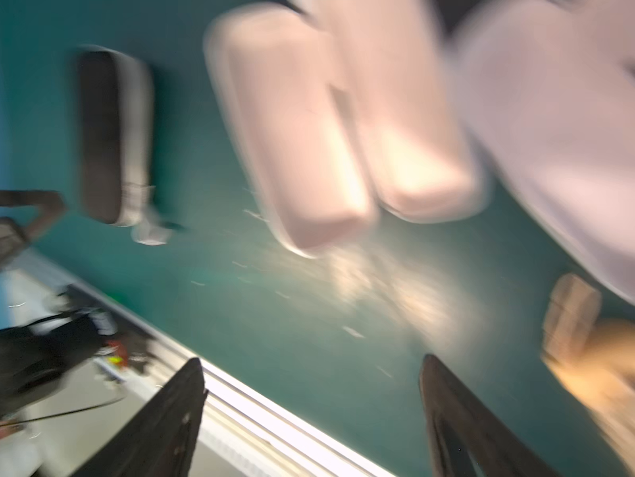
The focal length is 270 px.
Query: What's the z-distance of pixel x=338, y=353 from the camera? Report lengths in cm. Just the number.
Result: 27.2
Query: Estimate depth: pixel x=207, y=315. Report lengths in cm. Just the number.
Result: 33.2
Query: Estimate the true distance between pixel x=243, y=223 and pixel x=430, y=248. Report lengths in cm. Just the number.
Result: 18.0
